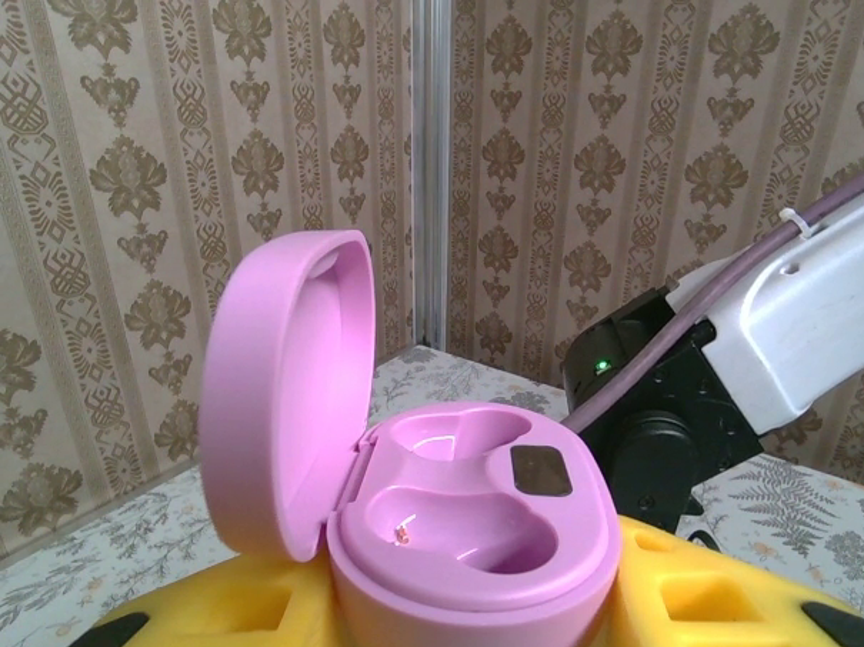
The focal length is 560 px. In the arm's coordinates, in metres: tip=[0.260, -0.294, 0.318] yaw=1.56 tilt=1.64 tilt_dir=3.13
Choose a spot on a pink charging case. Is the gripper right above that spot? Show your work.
Pink charging case: pixel (479, 529)
Where the gripper would land: (472, 547)
Error right in the image ≈ 0.001 m
Error up in the image ≈ -0.011 m (as if seen from straight overhead; perspective puts the point's pixel above the landing spot)
Image right, in the arm's axes = (cos(yaw), sin(yaw)) = (cos(1.56), sin(1.56)) = (0.011, 1.000)
Image up, in the arm's axes = (-sin(yaw), cos(yaw)) = (-1.000, 0.011)
Move = error right × image right + error up × image up = 0.001 × (0.011, 1.000) + (-0.011) × (-1.000, 0.011) = (0.011, 0.001) m
Goal = tip + move = (0.260, -0.294) + (0.011, 0.001) = (0.271, -0.293) m
Length of the move = √(0.011² + 0.001²) = 0.011 m
Lined up (within 0.02 m)? 0.011 < 0.02, so yes
